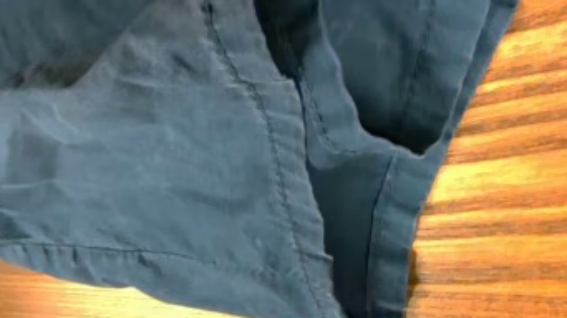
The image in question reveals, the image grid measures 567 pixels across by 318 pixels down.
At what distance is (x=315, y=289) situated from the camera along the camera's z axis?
182 millimetres

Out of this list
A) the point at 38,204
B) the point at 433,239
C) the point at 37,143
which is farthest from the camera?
the point at 38,204

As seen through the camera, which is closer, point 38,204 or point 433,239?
point 433,239

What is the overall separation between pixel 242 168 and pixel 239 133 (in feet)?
0.04

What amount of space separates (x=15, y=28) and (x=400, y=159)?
0.13m

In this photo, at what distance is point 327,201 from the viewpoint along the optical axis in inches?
6.57

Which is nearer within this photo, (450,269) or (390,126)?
(390,126)

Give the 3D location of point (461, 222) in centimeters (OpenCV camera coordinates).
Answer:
(4.9, 1.8, 15.3)

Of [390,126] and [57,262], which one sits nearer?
[390,126]

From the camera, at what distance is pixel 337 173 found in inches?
6.28

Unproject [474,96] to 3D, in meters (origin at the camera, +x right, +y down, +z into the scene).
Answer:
(0.045, -0.015, 0.132)

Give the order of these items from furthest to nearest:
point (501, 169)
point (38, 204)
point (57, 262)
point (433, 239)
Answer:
point (57, 262) → point (38, 204) → point (433, 239) → point (501, 169)

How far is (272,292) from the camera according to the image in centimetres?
19.5

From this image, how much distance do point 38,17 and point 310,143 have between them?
98 millimetres

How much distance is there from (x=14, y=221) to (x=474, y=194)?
0.19 m

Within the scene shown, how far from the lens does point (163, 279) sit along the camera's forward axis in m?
0.22

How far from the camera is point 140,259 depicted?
0.715ft

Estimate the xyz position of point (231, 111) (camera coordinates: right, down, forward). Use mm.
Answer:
(-15, -13, 154)

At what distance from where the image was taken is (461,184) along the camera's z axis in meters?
0.15

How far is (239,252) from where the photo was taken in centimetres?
19.1

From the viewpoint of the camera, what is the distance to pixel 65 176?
0.662 feet

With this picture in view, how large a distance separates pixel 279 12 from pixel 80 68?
0.239ft
